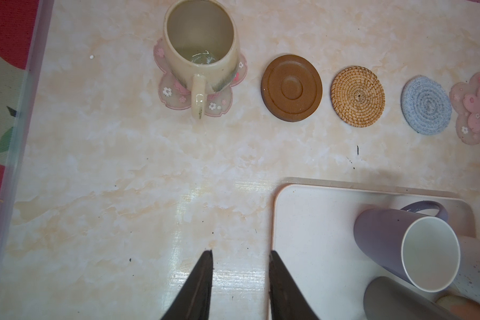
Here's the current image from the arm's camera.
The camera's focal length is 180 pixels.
The side of the gripper that the dark brown disc at (291, 79) is on is the right.
The lavender mug at (388, 241) lies roughly 25.5 centimeters from the fingertips.
The side of the gripper that the beige cup at (202, 48) is on is the left.
From the fingertips, the distance to the pink flower coaster at (173, 95) comes to 26.8 centimeters.
